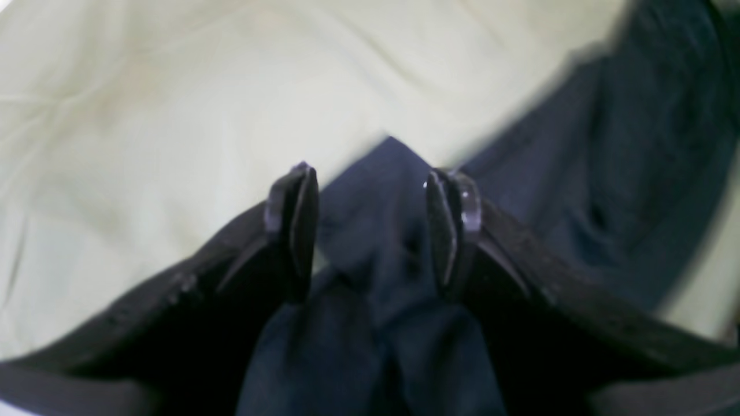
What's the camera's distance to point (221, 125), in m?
0.249
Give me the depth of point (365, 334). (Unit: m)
0.203
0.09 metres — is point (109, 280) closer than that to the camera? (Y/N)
N
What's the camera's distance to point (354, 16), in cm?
28.2
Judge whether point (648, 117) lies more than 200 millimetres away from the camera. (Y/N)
Y
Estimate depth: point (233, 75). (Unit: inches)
10.3
